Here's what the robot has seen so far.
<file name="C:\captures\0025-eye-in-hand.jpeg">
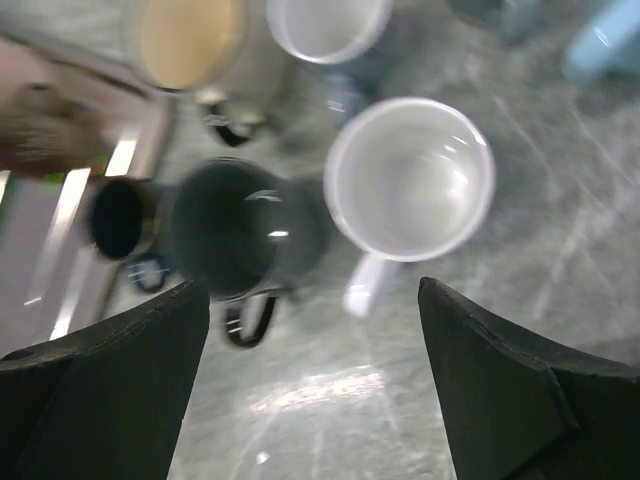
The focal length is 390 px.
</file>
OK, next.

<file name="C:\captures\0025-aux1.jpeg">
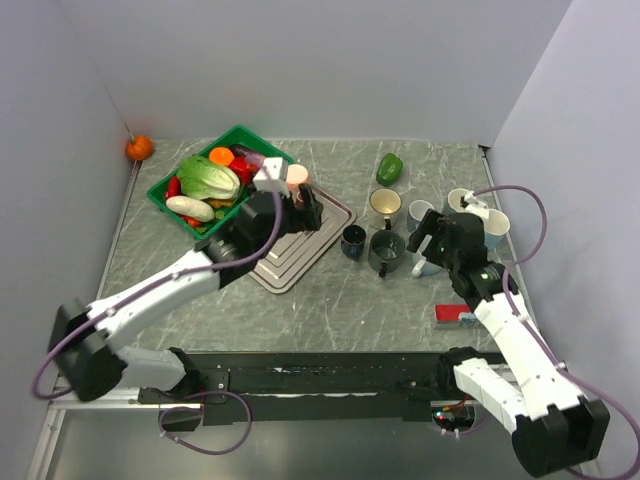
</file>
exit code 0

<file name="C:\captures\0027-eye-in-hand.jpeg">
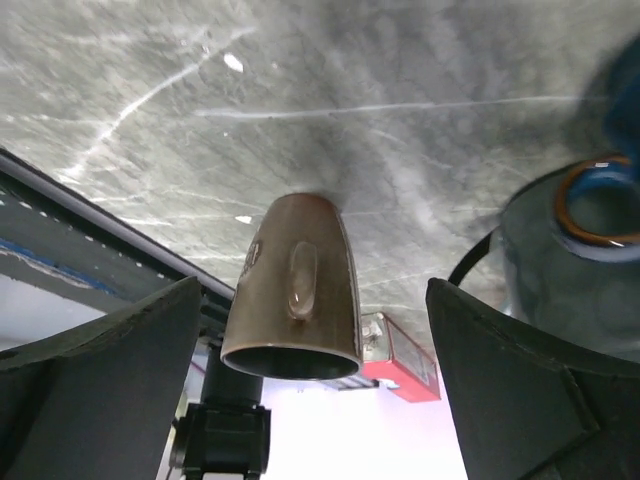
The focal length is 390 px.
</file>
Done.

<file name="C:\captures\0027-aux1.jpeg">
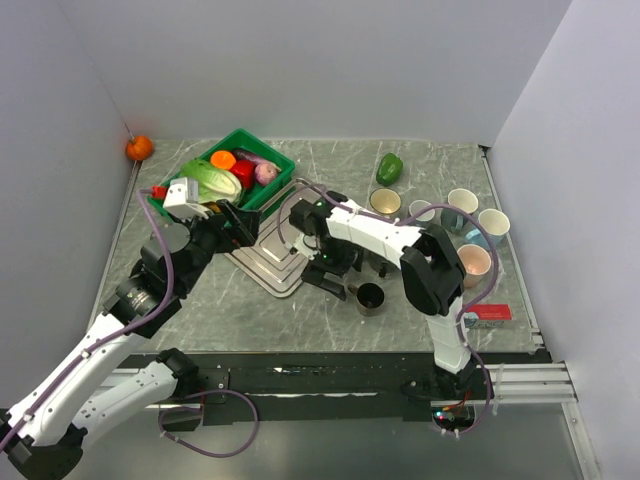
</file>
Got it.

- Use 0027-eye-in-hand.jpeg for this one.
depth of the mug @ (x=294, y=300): 16.0 cm
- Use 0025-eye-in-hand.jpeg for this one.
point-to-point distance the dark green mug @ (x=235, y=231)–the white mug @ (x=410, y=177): 14.8 cm
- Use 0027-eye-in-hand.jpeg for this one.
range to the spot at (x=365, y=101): 16.0 cm
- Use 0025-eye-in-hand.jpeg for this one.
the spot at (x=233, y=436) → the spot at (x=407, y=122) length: 29.1 cm
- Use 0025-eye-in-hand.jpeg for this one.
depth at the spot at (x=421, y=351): 29.3 cm
